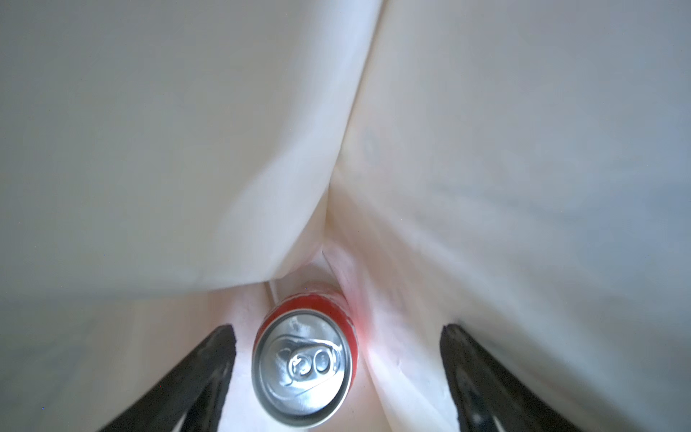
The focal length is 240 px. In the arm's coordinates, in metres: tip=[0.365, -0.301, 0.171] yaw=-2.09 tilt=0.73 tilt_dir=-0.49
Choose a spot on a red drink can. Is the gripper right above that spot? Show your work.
Red drink can: pixel (304, 359)
Spot straight below the gripper: (338, 320)
Gap right in the image ≈ -0.019 m
Gap up in the image ≈ -0.019 m
Image right, in the arm's axes = (cos(yaw), sin(yaw)) = (cos(-2.09), sin(-2.09)) = (-0.496, -0.868)
Image up, in the arm's axes = (-sin(yaw), cos(yaw)) = (0.868, -0.496)
Move = gap right × image right + gap up × image up = -0.019 × (-0.496, -0.868) + (-0.019) × (0.868, -0.496) = (-0.007, 0.026) m
Goal = tip + move = (0.365, -0.301) + (-0.007, 0.026) = (0.358, -0.275) m
Distance to move = √((-0.007)² + 0.026²) = 0.027 m
Lined up (within 0.02 m)? 0.027 ≥ 0.02, so no
